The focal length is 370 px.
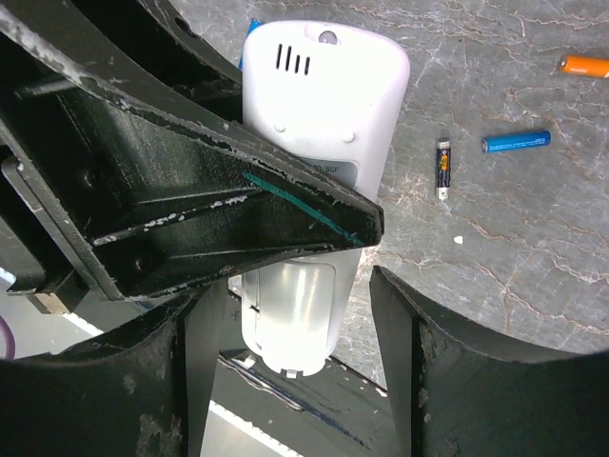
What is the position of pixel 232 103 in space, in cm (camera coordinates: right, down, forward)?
(-2.2, -3.9, 11.6)

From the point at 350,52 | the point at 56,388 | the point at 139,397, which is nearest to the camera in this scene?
the point at 56,388

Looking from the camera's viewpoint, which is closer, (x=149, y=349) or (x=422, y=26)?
(x=149, y=349)

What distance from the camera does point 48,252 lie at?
102mm

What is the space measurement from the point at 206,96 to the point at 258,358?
0.944 feet

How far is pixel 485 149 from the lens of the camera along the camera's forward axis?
26.0 cm

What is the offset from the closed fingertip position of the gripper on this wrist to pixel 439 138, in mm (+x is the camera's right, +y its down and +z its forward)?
(102, -84, 122)

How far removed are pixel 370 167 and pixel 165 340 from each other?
70mm

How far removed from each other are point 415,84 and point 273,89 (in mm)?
202

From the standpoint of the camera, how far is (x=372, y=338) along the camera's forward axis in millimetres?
327

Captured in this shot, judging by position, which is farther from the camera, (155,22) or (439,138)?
(439,138)

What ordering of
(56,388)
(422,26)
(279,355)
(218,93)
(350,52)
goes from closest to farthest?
(56,388), (350,52), (218,93), (279,355), (422,26)

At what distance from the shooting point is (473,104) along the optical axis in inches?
10.29

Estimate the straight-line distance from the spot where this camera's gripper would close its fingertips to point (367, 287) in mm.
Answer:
177

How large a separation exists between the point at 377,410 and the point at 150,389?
322mm

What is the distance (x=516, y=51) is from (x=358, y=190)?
21.7 cm

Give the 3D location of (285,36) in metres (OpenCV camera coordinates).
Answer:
(-0.004, -0.048, 0.093)

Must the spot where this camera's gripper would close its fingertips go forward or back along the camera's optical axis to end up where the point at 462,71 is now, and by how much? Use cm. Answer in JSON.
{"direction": "forward", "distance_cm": 10.7}

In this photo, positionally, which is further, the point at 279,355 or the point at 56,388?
the point at 279,355

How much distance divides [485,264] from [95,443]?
0.961 ft

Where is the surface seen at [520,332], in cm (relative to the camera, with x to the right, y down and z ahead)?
(17.9, 8.5, 30.4)

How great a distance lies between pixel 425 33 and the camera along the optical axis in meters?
0.253

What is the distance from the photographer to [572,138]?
0.844 feet

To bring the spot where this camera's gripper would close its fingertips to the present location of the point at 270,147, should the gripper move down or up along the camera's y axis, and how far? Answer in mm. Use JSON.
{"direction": "up", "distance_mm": 40}

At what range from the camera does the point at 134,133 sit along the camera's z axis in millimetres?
94

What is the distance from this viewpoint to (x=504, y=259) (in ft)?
0.947

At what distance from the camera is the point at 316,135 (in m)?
0.098
